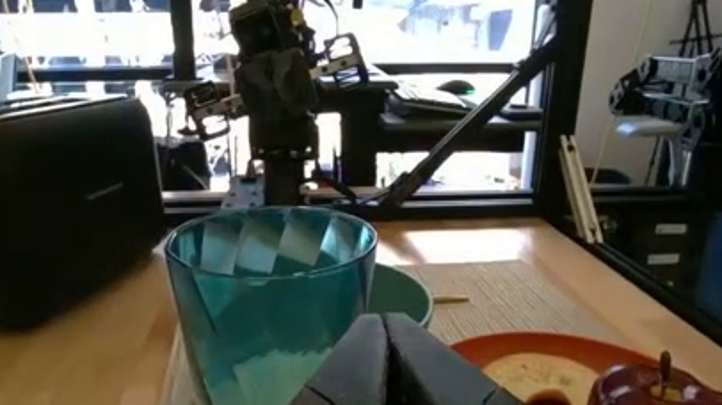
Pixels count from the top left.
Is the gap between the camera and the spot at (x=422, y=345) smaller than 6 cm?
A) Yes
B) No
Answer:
B
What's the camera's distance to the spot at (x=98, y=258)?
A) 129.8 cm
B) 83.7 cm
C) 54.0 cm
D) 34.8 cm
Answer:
C
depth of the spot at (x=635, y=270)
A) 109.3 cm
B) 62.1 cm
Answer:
B
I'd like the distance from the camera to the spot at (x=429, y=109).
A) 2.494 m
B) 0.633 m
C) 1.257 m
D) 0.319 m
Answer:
C
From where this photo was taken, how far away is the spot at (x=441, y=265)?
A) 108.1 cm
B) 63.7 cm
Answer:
B
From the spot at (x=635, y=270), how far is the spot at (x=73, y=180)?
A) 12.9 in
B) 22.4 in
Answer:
B
